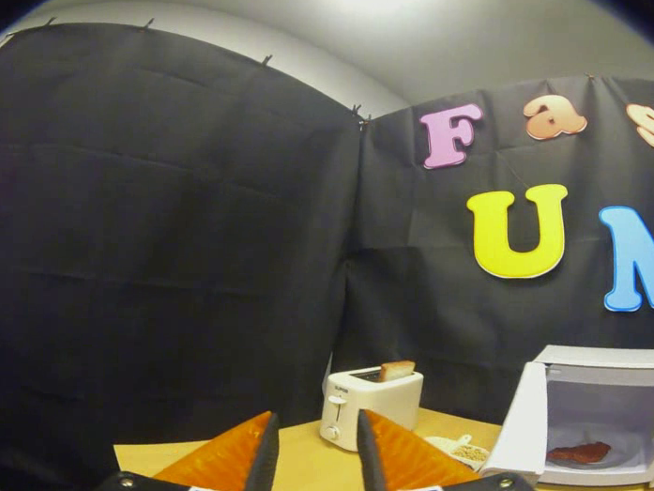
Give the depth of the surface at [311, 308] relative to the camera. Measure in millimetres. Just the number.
992
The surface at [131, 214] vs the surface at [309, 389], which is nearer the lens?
surface at [131, 214]
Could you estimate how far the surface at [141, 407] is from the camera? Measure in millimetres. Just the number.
593
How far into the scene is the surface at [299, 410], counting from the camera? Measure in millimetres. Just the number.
881
